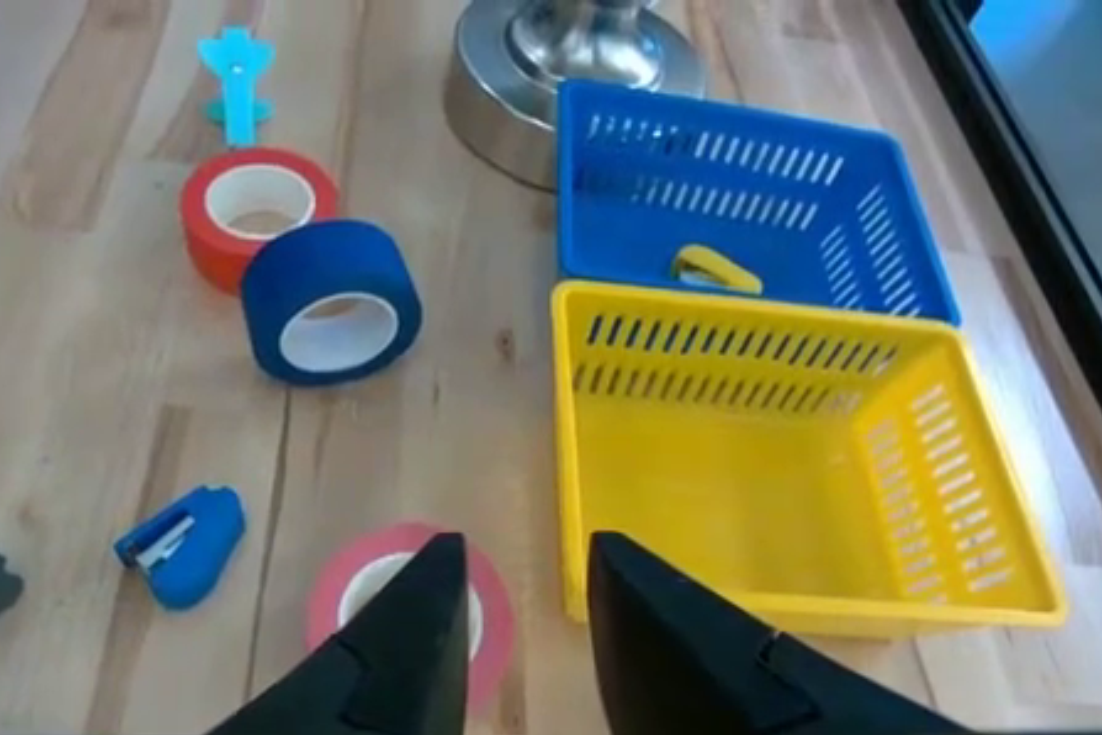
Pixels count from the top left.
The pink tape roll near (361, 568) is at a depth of 9.6 inches.
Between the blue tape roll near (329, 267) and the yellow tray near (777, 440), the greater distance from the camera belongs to the yellow tray.
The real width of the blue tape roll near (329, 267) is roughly 2.2 inches.
